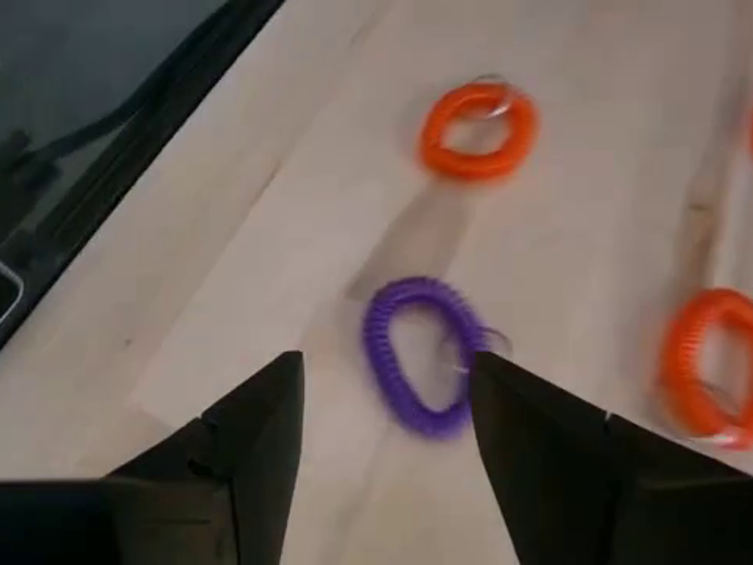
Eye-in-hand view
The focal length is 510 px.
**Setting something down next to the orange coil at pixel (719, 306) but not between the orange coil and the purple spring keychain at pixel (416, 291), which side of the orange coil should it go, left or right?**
right

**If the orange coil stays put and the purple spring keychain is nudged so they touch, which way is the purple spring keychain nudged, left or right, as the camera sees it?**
right

